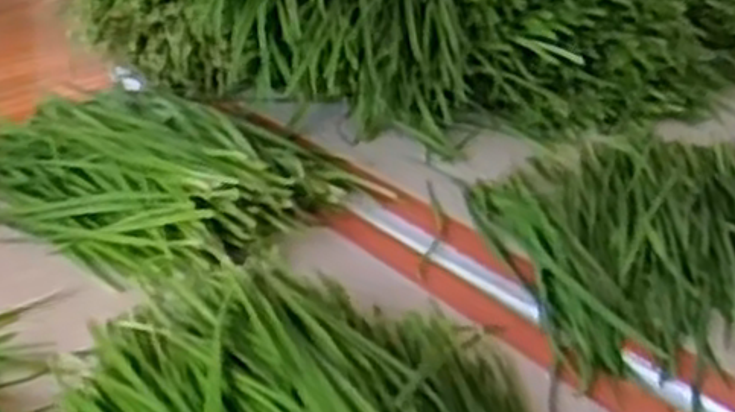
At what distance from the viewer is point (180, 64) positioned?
41.24 inches

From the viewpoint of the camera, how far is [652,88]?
3.504ft

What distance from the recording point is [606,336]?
29.90 inches

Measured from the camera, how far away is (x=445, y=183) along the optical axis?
945 millimetres

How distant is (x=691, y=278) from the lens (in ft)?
2.70

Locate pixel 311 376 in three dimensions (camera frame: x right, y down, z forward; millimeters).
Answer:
(-29, 87, 586)

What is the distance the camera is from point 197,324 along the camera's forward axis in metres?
0.63

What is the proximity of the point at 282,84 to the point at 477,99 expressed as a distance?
190 mm

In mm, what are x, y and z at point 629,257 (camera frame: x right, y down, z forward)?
(191, 37, 842)

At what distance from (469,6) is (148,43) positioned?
30.0 cm

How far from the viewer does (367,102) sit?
1.01 meters

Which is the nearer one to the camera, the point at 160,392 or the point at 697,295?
the point at 160,392

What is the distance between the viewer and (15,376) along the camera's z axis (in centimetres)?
67.6

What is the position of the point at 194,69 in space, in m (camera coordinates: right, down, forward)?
(-0.163, -0.128, 1.052)

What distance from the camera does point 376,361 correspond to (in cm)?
61.3

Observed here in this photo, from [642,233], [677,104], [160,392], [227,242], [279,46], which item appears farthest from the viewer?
[677,104]

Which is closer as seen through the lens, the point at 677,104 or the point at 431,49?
the point at 431,49

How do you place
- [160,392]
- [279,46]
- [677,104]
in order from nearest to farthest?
[160,392], [279,46], [677,104]

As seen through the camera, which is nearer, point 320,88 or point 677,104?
point 320,88

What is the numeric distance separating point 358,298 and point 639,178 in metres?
0.30

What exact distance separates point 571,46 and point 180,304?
553 mm

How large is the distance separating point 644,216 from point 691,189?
0.06m
